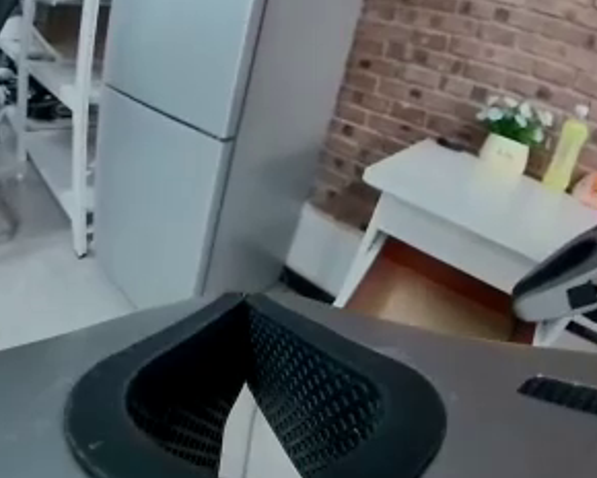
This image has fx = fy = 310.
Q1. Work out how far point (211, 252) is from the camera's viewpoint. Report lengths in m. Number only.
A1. 0.736

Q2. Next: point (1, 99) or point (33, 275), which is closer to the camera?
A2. point (33, 275)

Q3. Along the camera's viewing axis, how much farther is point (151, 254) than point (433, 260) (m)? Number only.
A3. 0.214

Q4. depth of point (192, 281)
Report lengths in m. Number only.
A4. 0.748

